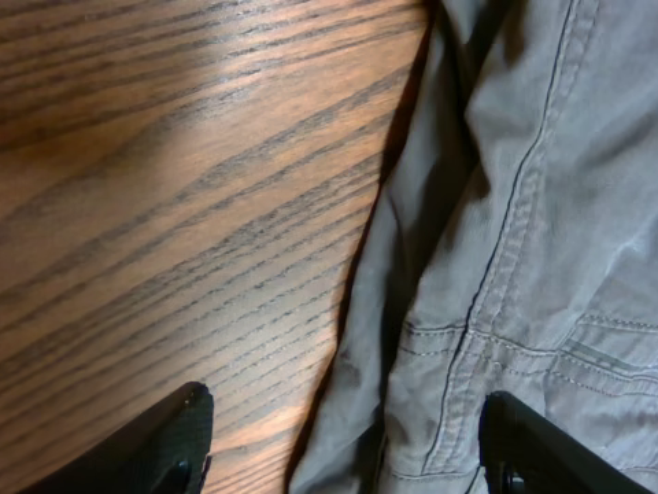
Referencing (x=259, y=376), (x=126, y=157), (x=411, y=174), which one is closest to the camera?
(x=126, y=157)

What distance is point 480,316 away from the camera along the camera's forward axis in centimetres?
14.3

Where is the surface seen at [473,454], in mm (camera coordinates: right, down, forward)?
(55, 79, 166)

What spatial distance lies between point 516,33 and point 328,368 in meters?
0.13

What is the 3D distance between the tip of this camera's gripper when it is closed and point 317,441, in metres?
0.10

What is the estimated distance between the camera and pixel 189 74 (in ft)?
0.40

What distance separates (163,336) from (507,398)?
0.11 m

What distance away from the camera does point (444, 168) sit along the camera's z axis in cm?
14.1

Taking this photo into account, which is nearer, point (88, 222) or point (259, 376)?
point (88, 222)

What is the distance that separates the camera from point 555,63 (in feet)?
0.39

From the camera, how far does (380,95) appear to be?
14.1 centimetres

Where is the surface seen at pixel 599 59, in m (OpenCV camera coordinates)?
(0.077, -0.053, 0.122)

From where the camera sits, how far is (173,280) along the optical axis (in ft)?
0.47

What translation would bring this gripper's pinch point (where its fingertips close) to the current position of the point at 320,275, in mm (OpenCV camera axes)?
(-7, -24, 65)

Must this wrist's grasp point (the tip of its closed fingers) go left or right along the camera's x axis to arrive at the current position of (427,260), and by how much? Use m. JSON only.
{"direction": "right", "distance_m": 0.029}

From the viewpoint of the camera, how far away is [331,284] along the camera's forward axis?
0.16 m

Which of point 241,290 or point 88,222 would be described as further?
point 241,290

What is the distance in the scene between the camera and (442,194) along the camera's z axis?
0.470ft

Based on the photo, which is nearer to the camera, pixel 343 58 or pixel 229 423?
pixel 343 58

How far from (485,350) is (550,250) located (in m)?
0.04

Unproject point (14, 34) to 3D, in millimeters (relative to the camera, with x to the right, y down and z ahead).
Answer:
(-73, -49, 107)

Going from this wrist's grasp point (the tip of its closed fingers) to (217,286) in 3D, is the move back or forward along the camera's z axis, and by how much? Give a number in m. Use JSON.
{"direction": "forward", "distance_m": 0.053}

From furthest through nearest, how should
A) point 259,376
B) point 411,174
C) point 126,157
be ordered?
point 259,376 > point 411,174 > point 126,157

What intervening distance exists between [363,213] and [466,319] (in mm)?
49

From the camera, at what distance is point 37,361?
0.14m

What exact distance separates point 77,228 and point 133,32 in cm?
5.5

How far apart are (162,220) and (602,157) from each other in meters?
0.14
